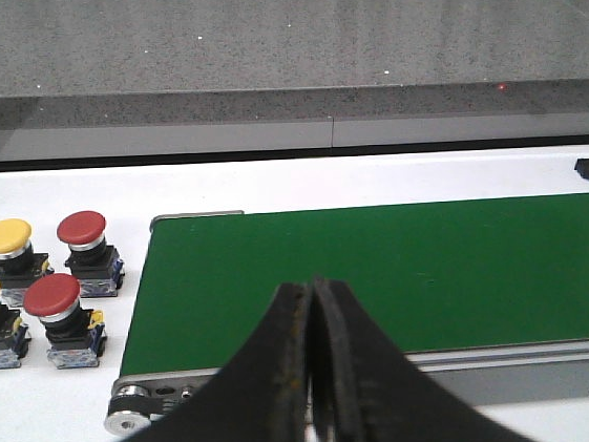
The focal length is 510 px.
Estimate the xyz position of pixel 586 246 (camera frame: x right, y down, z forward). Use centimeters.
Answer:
(23.1, 2.0, 40.6)

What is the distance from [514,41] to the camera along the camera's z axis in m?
0.651

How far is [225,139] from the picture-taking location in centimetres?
61.4

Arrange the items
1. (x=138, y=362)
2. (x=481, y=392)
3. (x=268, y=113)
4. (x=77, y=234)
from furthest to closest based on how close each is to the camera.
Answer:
1. (x=268, y=113)
2. (x=77, y=234)
3. (x=481, y=392)
4. (x=138, y=362)

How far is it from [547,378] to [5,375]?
409 mm

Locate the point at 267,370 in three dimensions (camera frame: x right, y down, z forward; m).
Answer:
(-0.004, 0.022, 0.078)

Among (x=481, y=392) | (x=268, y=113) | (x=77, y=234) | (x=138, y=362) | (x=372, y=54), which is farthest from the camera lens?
(x=372, y=54)

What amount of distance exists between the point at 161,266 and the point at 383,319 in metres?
0.174

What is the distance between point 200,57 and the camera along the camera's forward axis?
63.0 cm

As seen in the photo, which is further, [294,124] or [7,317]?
[294,124]

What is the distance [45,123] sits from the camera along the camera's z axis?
586 mm

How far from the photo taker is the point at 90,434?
0.374 meters

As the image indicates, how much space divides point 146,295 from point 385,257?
0.597ft

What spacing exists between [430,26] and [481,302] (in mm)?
468

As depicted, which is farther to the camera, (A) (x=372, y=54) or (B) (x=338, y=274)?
(A) (x=372, y=54)

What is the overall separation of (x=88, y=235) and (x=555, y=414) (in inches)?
14.84

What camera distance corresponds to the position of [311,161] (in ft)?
2.054

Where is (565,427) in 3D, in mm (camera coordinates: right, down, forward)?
(189, 144, 363)

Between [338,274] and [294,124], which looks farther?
[294,124]

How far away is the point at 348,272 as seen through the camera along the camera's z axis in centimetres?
39.3

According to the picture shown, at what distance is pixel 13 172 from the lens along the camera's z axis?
0.618 metres

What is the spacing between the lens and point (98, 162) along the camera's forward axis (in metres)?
0.628
